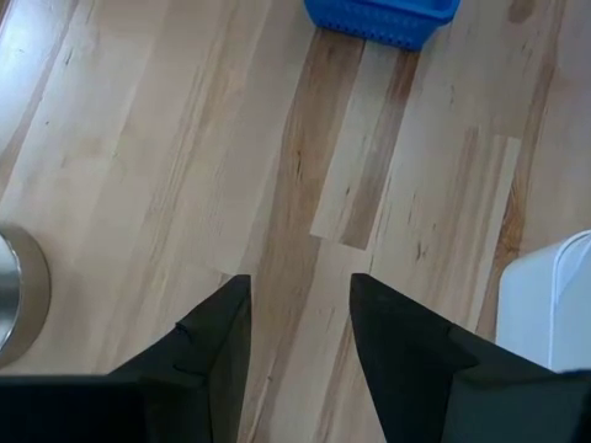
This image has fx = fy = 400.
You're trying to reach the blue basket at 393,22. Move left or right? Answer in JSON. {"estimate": "right"}
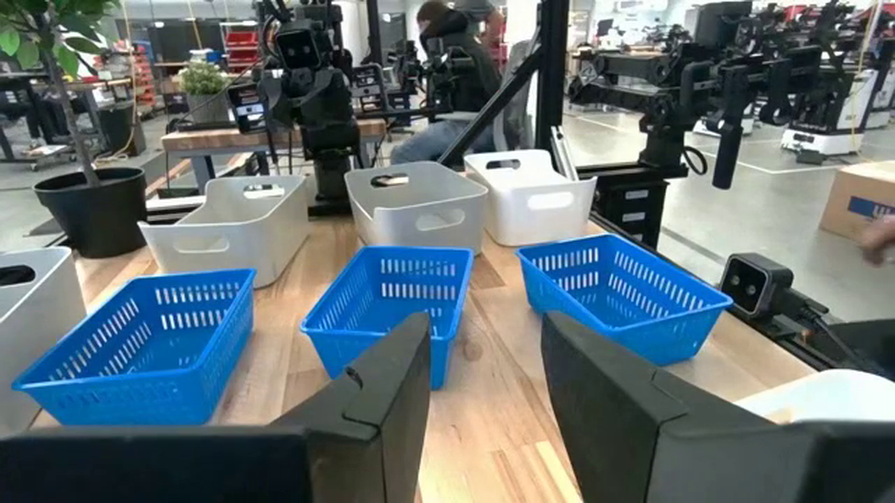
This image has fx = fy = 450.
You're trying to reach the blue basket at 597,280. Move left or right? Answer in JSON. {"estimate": "right"}
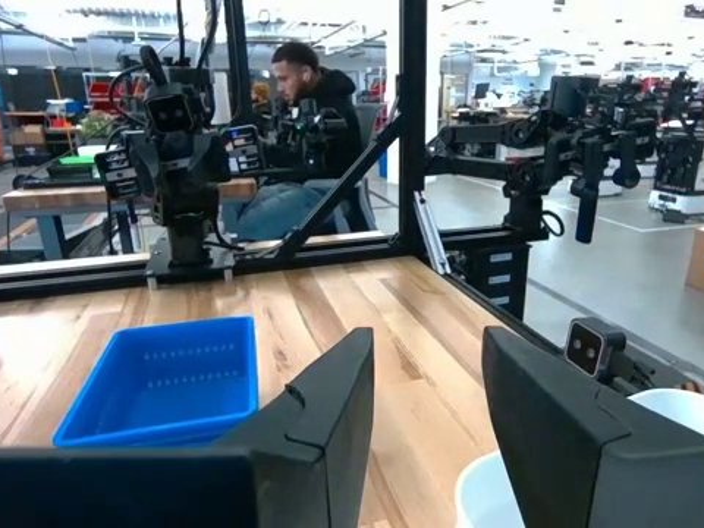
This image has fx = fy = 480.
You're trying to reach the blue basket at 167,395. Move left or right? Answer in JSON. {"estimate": "left"}
